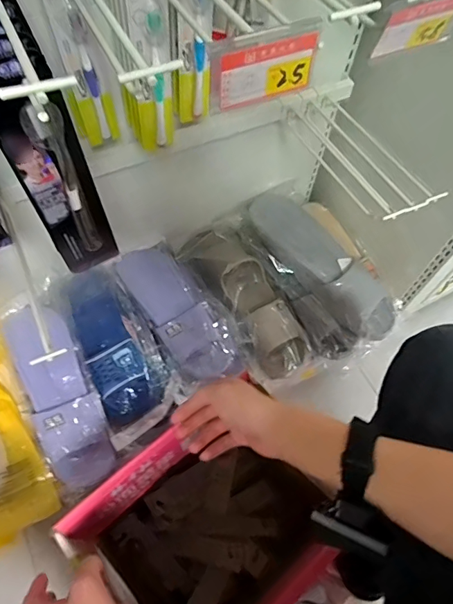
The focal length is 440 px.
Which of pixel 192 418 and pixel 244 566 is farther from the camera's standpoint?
pixel 244 566

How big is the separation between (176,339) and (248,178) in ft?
1.251

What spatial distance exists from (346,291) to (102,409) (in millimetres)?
505

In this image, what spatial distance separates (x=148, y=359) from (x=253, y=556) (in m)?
0.409

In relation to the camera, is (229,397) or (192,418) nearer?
(229,397)

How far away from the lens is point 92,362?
78.4cm

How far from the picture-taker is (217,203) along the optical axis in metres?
0.961

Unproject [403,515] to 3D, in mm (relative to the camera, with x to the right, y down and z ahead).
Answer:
(146, 177, 361)

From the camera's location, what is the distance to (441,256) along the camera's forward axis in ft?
2.830

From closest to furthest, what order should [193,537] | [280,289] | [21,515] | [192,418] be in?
[192,418] → [21,515] → [193,537] → [280,289]

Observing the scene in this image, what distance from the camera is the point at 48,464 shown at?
28.95 inches

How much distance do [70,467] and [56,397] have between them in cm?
11.9

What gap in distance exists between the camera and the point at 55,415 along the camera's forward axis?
74.6 centimetres

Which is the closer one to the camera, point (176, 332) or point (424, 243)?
point (176, 332)

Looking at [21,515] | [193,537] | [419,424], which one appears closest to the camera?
[419,424]

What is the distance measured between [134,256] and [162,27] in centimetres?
51.9

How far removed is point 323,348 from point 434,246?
372mm

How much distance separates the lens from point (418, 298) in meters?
0.996

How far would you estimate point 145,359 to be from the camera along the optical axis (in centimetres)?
81.1

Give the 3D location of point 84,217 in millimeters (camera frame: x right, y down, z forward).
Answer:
(-141, -84, 434)

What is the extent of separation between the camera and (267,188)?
97.6 cm

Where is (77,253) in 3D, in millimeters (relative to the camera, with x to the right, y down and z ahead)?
(-158, -51, 460)

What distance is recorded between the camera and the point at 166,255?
35.68 inches
